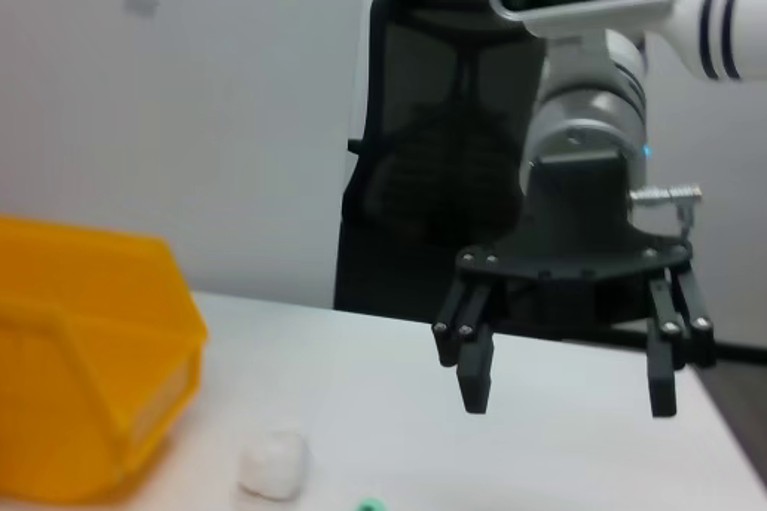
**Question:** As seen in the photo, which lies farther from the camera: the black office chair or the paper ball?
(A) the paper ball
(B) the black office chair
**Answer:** B

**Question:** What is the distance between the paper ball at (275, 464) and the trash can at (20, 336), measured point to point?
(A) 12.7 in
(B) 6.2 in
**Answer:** B

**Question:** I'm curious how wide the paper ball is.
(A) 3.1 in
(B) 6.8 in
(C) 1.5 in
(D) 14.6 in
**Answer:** C

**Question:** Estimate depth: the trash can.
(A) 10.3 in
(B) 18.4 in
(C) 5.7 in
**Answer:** B

